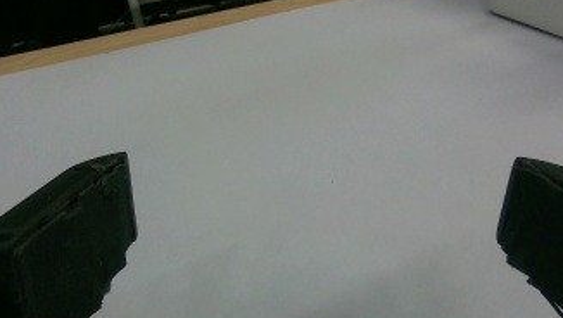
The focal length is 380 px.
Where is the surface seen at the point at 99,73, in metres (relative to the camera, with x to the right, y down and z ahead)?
(-0.161, -0.076, 0.329)

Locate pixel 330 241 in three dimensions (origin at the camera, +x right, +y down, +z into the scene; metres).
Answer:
(0.025, 0.041, 0.190)

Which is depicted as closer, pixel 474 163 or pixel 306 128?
pixel 474 163

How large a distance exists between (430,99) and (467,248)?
5.38 inches

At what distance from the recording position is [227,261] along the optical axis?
0.598ft

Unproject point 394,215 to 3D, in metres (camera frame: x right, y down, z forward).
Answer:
(0.060, 0.030, 0.200)

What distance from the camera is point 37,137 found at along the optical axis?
26.2 centimetres

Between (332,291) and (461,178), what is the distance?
0.109 meters

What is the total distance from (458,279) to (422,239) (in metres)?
0.025

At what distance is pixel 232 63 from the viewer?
13.29 inches

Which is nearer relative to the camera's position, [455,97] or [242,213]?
[242,213]

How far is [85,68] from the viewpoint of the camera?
1.113 ft

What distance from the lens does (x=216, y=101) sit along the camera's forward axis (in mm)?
291

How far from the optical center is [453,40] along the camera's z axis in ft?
1.185

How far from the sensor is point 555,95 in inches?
11.19

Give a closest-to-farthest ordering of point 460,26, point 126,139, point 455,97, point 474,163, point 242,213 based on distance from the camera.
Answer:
point 242,213 < point 474,163 < point 126,139 < point 455,97 < point 460,26

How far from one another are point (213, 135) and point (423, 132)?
0.472ft

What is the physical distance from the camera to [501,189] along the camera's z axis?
21.3 cm

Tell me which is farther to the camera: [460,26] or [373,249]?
[460,26]

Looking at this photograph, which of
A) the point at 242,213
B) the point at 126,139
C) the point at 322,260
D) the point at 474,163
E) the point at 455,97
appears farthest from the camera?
the point at 455,97

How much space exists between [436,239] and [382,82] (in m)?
0.156

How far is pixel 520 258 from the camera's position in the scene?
8.6cm

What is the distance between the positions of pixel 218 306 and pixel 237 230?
0.042m
